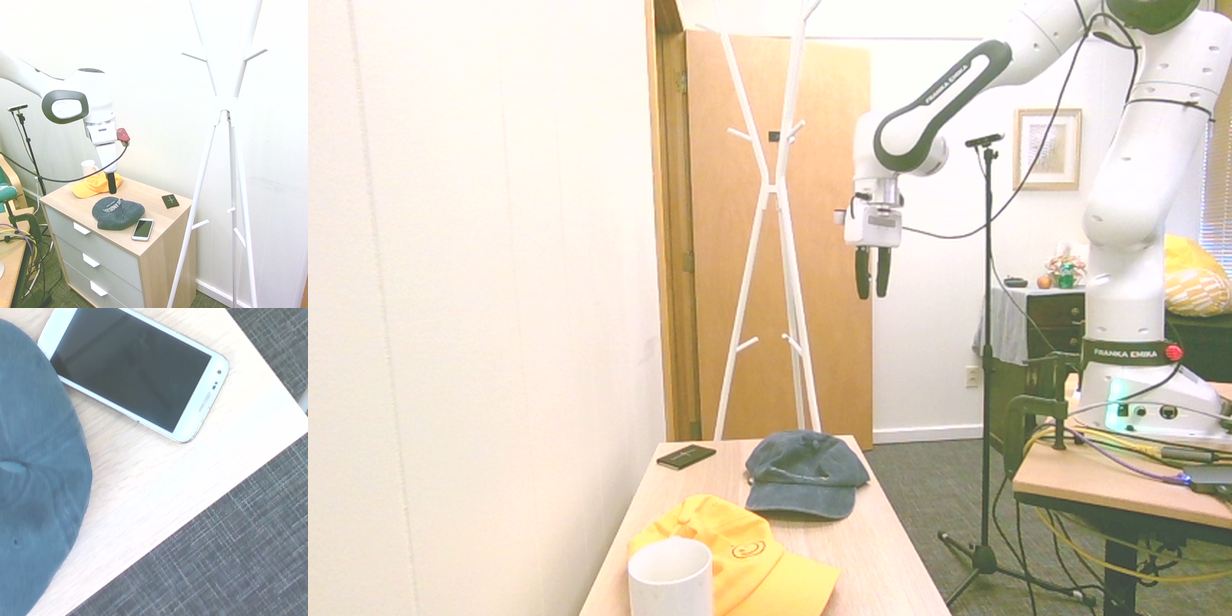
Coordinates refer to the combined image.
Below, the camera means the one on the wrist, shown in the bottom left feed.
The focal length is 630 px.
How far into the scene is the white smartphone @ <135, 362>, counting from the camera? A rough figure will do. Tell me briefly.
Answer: About 436 mm from the camera.
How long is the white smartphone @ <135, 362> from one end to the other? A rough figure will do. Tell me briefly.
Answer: close to 127 mm
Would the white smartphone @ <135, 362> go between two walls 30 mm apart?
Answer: no
